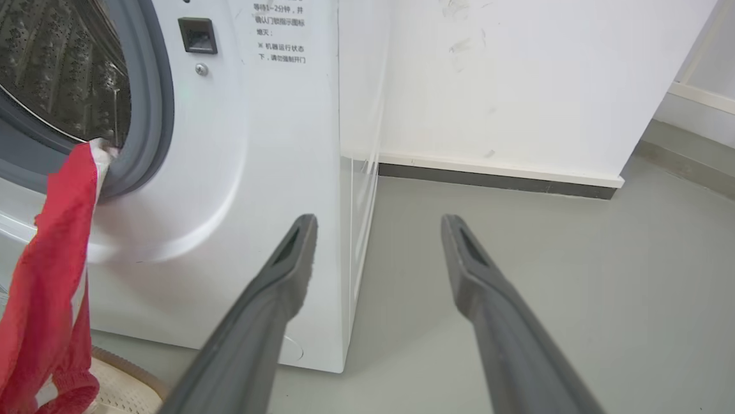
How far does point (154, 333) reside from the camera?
0.478 meters

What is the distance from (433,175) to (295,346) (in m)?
0.643

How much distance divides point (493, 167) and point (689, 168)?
733 millimetres

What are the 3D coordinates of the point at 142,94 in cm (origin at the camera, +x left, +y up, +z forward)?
(17.3, 8.7, 24.2)

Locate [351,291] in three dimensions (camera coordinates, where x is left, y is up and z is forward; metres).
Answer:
(0.023, -0.119, 0.447)

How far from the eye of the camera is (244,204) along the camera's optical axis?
0.912 ft

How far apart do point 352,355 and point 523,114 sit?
2.241ft

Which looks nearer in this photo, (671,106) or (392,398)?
(392,398)

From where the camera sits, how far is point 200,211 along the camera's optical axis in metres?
0.314

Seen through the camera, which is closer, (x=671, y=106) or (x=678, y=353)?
(x=678, y=353)

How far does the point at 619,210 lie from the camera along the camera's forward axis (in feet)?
2.796

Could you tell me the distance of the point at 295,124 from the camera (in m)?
0.223

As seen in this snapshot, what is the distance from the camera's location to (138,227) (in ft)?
1.146

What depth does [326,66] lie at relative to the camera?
0.642ft

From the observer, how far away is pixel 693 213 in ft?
2.796

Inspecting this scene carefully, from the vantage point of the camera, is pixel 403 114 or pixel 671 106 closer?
pixel 403 114

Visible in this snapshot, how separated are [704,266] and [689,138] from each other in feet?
2.301
